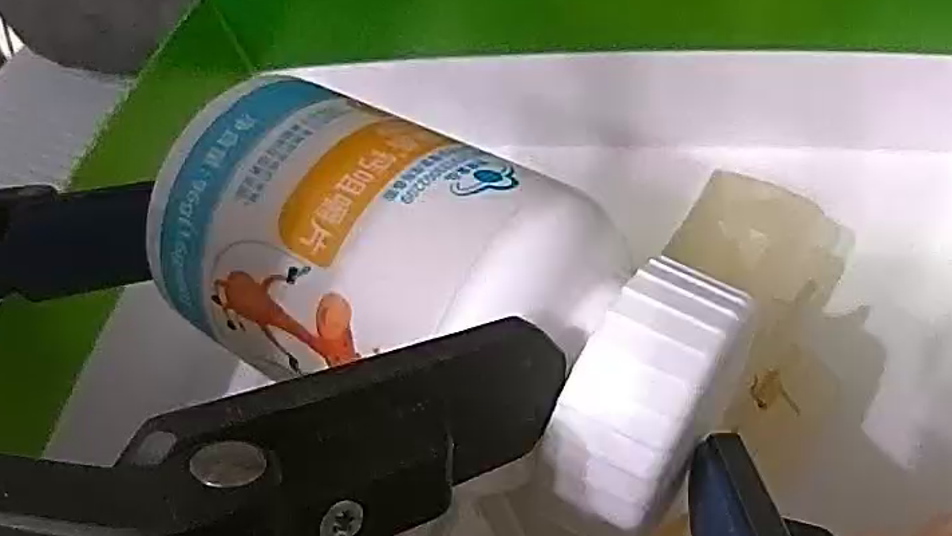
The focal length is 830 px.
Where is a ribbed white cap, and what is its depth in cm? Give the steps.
Position in the image: (644, 390)
Edge pixels: (568, 526), (711, 278)
Size in the image = √((711 - 568)² + (526 - 278)²) = 286 px
Actual size ≈ 3.9 cm
Depth = focal length × actual size / size in the image = 830 × 3.9 / 286 = 11.3 cm
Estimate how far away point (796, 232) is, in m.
0.18
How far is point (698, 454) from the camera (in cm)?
10.9
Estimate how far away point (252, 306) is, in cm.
12.1
